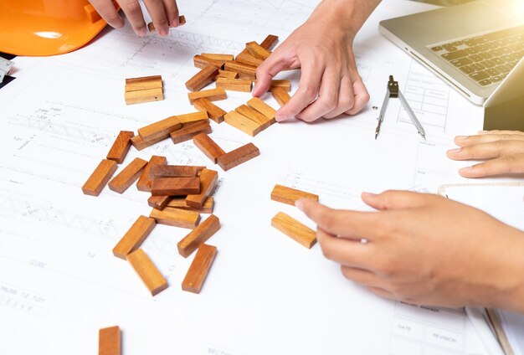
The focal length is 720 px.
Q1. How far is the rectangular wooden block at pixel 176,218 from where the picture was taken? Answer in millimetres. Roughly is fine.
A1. 709 mm.

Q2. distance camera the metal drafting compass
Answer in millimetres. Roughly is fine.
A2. 850 mm.

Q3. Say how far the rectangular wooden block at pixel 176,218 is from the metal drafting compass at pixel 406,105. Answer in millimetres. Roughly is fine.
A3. 318 mm.

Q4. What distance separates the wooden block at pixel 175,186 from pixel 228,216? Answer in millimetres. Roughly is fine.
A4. 62 mm.

